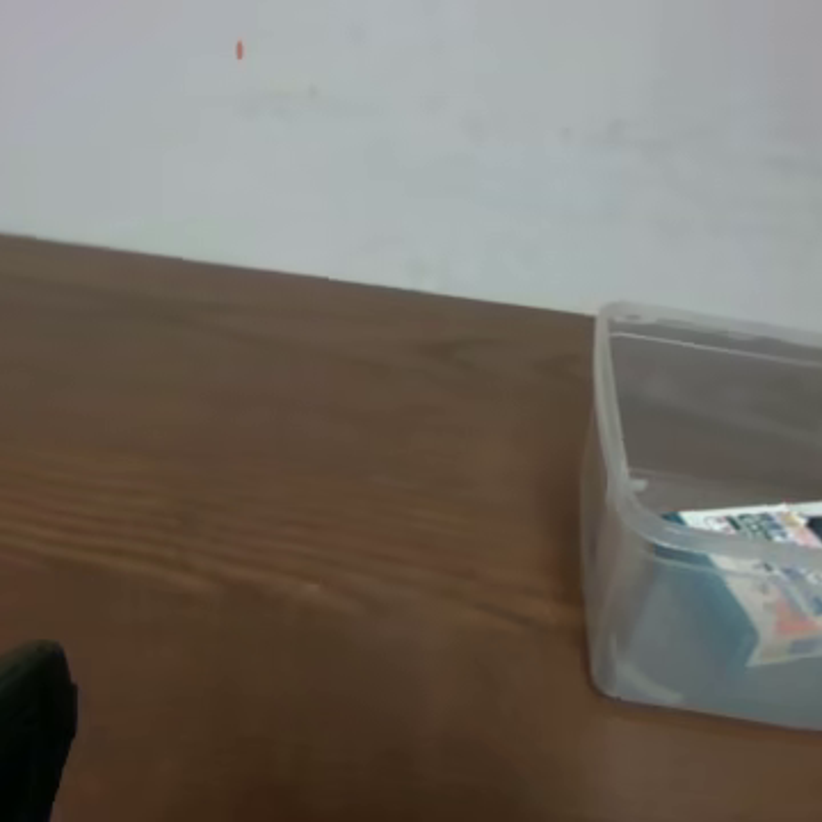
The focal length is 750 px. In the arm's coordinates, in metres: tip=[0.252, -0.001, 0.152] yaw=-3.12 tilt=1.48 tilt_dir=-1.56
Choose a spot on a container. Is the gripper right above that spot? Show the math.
Container: at (752, 414)
Where the gripper would land: below the picture
Gap right in the picture ≈ 0.172 m
Gap up in the picture ≈ 0.289 m
Picture right, in the arm's axes = (cos(yaw), sin(yaw)) = (cos(-3.12), sin(-3.12)) = (-1.000, -0.022)
Picture up, in the arm's axes = (-sin(yaw), cos(yaw)) = (0.022, -1.000)
Move = gap right * picture right + gap up * picture up = 0.172 * (-1.000, -0.022) + 0.289 * (0.022, -1.000) = (-0.166, -0.293) m
New position = tip + move = (0.252, -0.001) + (-0.166, -0.293) = (0.086, -0.294) m
Distance to move = sqrt((-0.166)^2 + (-0.293)^2) = 0.337 m
Lined up (within 0.02 m)? 0.337 >= 0.02, so no
